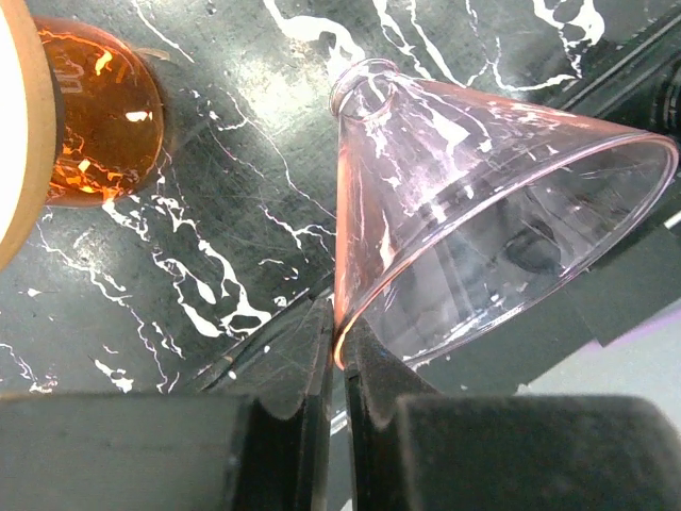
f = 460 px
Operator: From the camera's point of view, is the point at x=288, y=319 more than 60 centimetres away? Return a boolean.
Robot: False
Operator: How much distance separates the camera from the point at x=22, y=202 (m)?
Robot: Around 0.110 metres
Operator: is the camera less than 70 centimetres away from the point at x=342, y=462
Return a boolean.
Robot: True
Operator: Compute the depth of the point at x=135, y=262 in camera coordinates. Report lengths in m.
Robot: Around 0.258 metres
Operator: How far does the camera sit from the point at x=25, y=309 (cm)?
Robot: Around 26.4 centimetres
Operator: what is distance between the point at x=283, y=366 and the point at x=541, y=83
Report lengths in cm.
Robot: Around 21.3 centimetres
